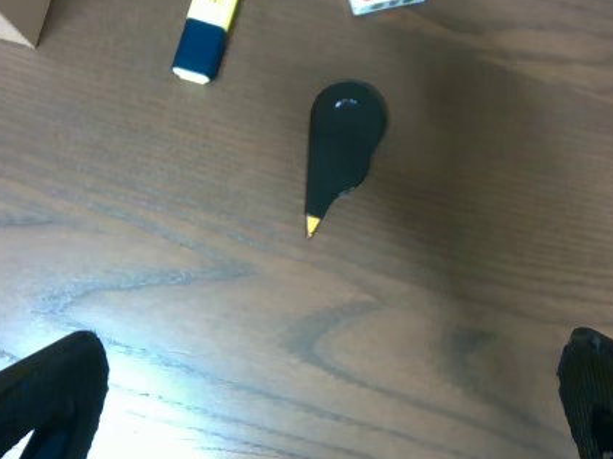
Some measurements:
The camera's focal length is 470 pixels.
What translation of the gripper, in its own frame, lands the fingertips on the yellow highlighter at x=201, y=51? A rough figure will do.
8 centimeters to the left, then 3 centimeters up, then 22 centimeters forward.
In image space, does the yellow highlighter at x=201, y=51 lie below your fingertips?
No.
